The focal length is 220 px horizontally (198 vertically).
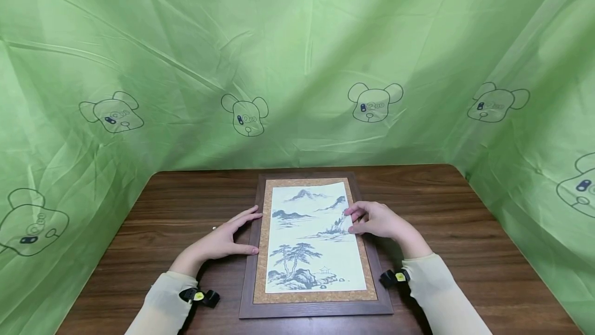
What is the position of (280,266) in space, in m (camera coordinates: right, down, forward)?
(-0.042, 0.246, 0.482)

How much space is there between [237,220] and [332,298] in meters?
0.277

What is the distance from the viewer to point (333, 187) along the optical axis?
621mm

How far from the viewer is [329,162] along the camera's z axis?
2.253ft

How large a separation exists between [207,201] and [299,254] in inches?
12.35

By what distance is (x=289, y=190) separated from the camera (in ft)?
2.066

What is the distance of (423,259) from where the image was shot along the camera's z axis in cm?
39.3

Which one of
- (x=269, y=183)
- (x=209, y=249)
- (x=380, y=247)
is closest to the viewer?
(x=209, y=249)

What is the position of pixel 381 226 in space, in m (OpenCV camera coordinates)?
(0.170, 0.137, 0.448)

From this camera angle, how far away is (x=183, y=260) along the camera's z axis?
0.427 m

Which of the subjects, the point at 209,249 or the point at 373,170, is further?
the point at 373,170

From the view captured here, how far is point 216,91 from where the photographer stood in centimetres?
48.5

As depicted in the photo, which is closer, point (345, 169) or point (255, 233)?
point (255, 233)

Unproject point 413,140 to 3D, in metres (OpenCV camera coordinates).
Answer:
(0.323, -0.082, 0.612)

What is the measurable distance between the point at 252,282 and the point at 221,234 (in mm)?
132

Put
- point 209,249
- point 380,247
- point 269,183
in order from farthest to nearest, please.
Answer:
point 269,183
point 380,247
point 209,249

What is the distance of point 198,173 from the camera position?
71.4 centimetres

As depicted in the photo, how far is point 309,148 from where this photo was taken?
64.6 centimetres

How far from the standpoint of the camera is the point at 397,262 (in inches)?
19.98

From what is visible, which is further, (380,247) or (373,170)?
(373,170)

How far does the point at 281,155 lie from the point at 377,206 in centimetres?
32.7

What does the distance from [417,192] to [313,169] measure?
1.041 feet

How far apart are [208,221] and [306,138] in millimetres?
368
